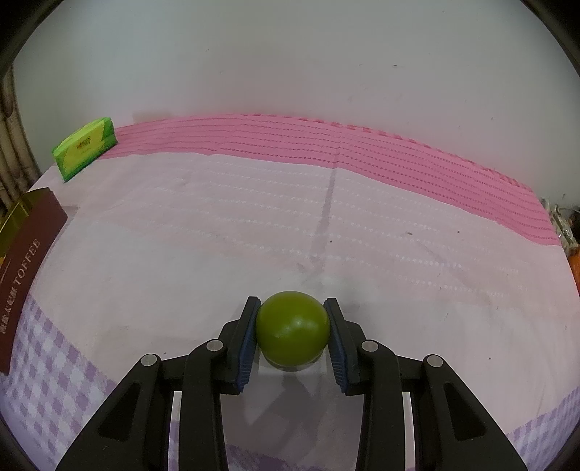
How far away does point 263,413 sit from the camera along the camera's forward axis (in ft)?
0.293

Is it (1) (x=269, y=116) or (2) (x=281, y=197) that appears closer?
(2) (x=281, y=197)

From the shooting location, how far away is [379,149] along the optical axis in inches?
10.32

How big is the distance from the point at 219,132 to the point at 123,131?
0.286 meters

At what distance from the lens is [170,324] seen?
0.117 m

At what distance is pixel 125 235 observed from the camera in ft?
0.519

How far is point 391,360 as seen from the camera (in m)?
0.065

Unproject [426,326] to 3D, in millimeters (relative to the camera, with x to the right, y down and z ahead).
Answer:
(90, 53, 120)

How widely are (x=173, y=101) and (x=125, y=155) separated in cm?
15.6

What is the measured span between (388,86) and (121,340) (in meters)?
0.419

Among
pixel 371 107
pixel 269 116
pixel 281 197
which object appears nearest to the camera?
pixel 281 197

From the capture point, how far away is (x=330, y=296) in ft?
0.439

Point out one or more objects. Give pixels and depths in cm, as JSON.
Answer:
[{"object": "green round fruit", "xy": [292, 331], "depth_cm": 8.9}]

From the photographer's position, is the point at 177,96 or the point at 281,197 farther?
the point at 177,96

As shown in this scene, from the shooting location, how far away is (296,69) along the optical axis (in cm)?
25.9

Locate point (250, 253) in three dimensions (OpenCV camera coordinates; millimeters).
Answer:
(-28, 5, 153)

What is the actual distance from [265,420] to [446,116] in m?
0.429

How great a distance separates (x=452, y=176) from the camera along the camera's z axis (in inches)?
9.57
